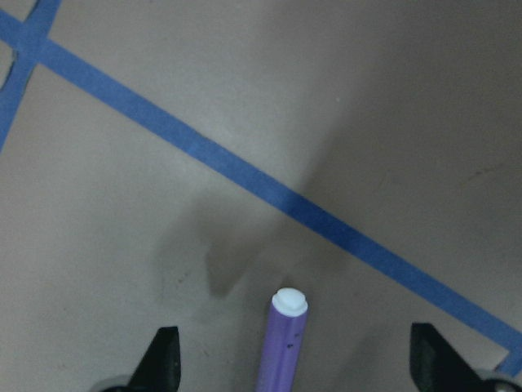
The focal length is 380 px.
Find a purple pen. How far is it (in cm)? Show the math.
Pixel: (289, 306)
Opposite edges: (264, 338), (300, 344)
Apparent span = √((300 − 264)² + (344 − 338)²) = 36 px
Physical span ≈ 1.6 cm
Depth = focal length × physical span ÷ apparent span = 380 × 1.6 ÷ 36 = 16.9 cm
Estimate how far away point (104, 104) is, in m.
0.15
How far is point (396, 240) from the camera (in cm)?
15.6
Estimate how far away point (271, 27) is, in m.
0.14
